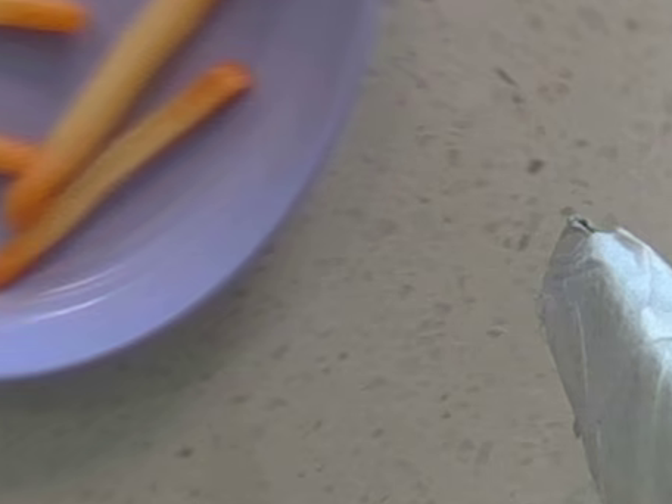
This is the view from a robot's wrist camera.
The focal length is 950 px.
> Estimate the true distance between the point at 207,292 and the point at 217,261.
0.3 inches
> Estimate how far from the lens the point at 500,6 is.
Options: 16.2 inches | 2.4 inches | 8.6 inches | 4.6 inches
8.6 inches
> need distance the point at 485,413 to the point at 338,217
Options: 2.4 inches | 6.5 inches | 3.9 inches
2.4 inches
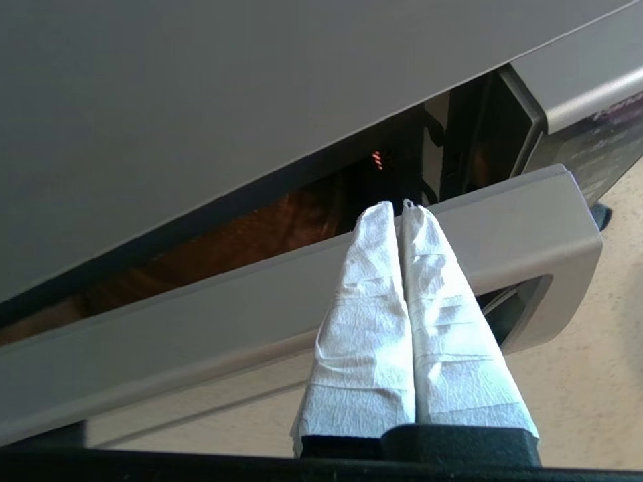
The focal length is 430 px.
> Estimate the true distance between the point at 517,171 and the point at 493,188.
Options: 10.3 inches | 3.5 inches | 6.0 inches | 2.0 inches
2.0 inches
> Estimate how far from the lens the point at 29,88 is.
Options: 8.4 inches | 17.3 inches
8.4 inches
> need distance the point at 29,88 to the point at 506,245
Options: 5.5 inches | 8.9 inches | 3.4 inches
8.9 inches
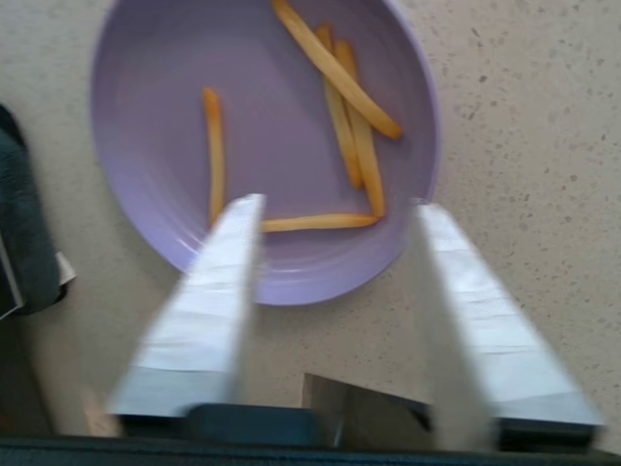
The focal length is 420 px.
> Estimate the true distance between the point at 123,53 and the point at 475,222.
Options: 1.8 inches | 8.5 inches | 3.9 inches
8.5 inches
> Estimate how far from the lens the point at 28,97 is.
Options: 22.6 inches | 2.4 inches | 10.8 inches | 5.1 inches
10.8 inches
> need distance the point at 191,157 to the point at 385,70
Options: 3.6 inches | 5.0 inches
5.0 inches
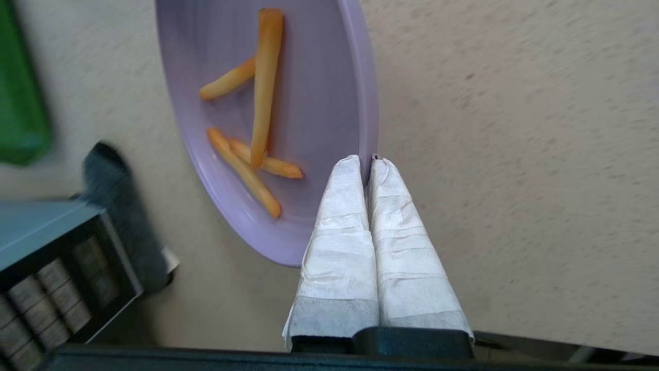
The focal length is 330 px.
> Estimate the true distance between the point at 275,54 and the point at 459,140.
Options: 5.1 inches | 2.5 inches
5.1 inches
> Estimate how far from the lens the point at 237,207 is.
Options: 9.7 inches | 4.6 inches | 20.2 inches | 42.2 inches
9.7 inches
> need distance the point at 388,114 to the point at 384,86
0.8 inches
